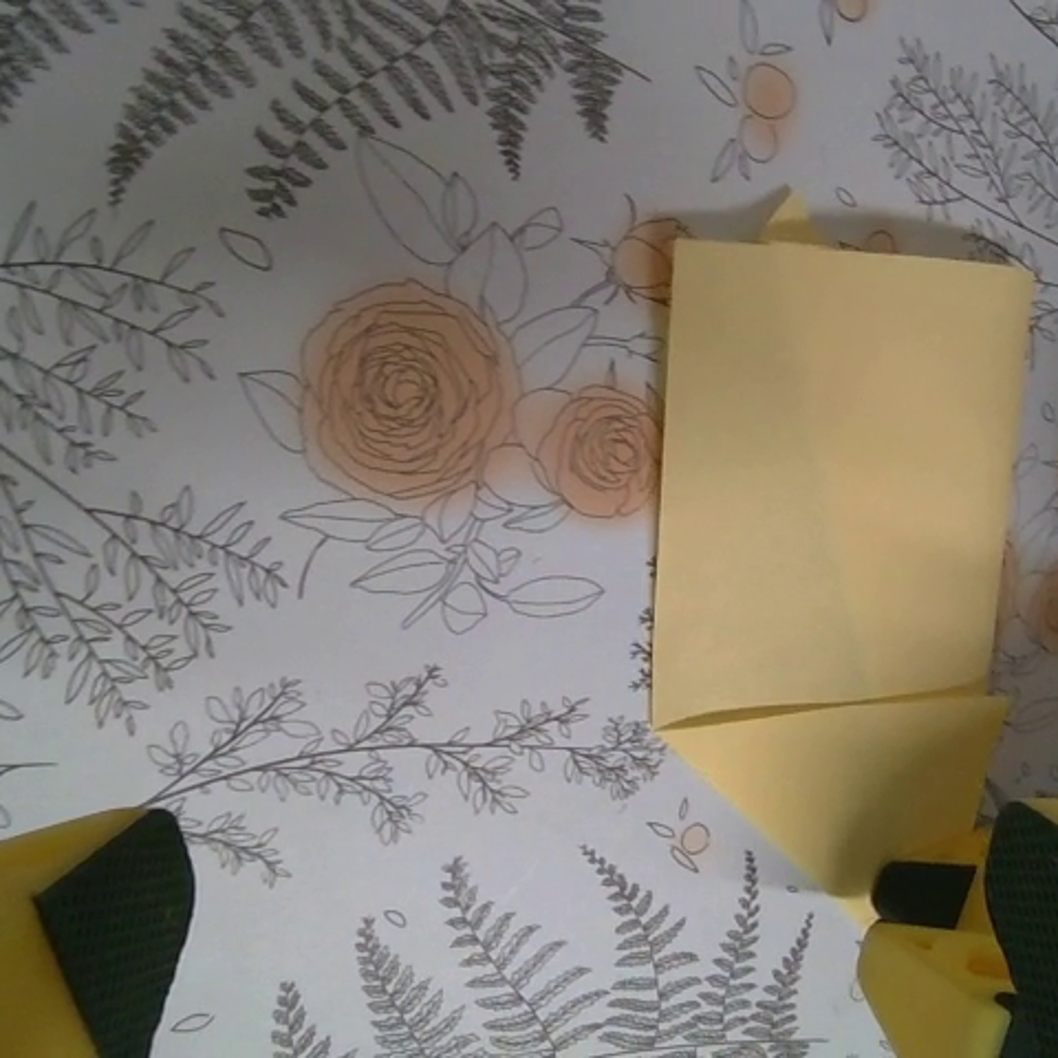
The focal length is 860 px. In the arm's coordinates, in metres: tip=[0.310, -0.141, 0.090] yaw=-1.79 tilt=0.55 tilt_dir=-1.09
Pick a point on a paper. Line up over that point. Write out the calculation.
Paper: pixel (843, 386)
Spot straight below the gripper: (411, 675)
Gap right in the image ≈ 0.100 m
Gap up in the image ≈ 0.054 m
Image right, in the arm's axes = (cos(yaw), sin(yaw)) = (cos(-1.79), sin(-1.79)) = (-0.217, -0.976)
Image up, in the arm's axes = (-sin(yaw), cos(yaw)) = (0.976, -0.217)
Move = gap right * image right + gap up * image up = 0.100 * (-0.217, -0.976) + 0.054 * (0.976, -0.217) = (0.031, -0.109) m
Target = tip + move = (0.310, -0.141) + (0.031, -0.109) = (0.341, -0.250) m
Distance to move = sqrt(0.031^2 + (-0.109)^2) = 0.113 m
Lined up to begin with (within 0.02 m)? 0.113 >= 0.02, so no
